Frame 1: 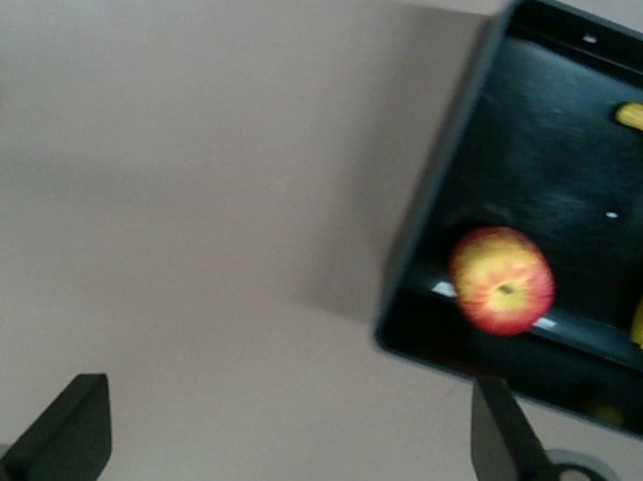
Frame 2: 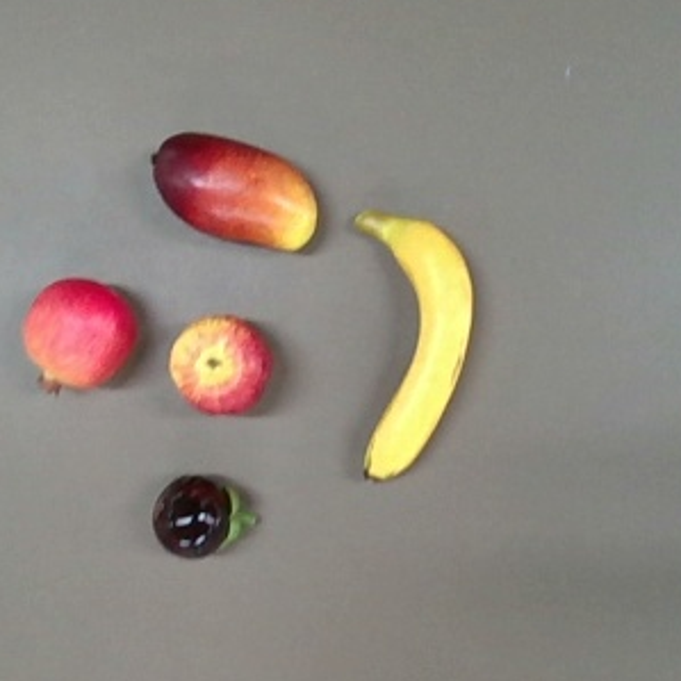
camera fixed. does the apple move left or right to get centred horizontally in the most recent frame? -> right
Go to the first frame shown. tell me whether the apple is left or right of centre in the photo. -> right
